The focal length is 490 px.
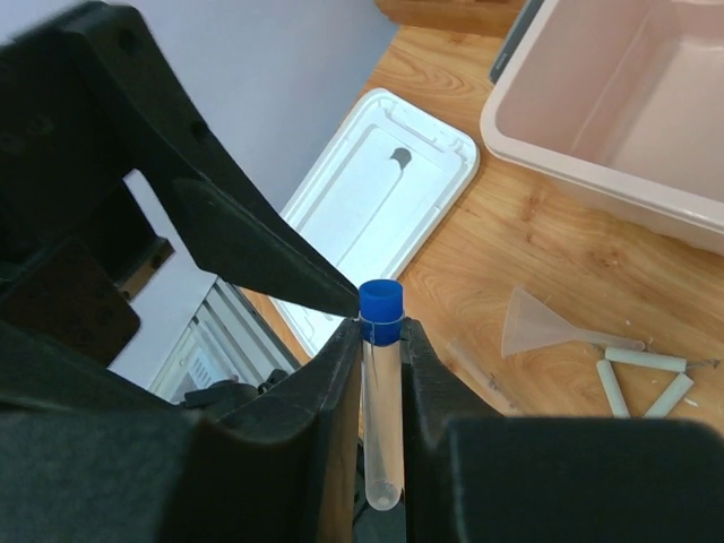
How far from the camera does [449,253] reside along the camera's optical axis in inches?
19.29

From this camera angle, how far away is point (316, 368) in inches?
4.06

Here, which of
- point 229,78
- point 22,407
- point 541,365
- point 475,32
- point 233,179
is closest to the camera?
point 22,407

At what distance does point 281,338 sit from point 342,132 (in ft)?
0.90

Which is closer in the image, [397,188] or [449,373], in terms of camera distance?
[449,373]

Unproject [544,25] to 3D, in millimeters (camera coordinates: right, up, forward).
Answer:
(124, 167, 317)

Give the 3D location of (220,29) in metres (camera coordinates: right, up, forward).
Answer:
(-0.163, 0.280, 0.574)

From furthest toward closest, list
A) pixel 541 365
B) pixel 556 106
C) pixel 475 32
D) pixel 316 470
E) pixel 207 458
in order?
pixel 475 32, pixel 541 365, pixel 556 106, pixel 316 470, pixel 207 458

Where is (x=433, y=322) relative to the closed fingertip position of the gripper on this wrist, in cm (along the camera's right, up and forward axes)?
(6.5, -3.2, 32.9)

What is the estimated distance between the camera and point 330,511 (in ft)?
0.27

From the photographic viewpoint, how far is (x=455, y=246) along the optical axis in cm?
48.7

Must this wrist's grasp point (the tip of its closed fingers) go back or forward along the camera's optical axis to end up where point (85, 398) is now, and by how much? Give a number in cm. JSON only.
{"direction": "back", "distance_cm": 2.6}

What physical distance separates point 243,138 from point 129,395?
572 mm

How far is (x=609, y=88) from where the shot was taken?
0.38 meters

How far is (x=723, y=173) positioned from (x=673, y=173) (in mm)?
34

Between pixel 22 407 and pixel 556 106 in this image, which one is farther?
pixel 556 106

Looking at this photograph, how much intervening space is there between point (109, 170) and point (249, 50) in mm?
499

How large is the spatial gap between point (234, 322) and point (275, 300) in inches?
3.58

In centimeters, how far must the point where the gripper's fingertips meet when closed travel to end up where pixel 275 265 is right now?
5.1

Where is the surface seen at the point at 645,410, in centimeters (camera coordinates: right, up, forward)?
(20.7, -10.1, 33.7)

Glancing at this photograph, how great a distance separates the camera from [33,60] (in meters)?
0.14

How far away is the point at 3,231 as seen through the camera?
15.0 centimetres

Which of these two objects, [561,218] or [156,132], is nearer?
[156,132]

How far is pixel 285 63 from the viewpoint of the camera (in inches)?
24.94

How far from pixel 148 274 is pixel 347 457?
0.430 feet

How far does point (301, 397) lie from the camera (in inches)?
3.43

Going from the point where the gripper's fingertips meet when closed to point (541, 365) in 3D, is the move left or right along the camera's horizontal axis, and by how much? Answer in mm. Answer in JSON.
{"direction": "right", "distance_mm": 144}
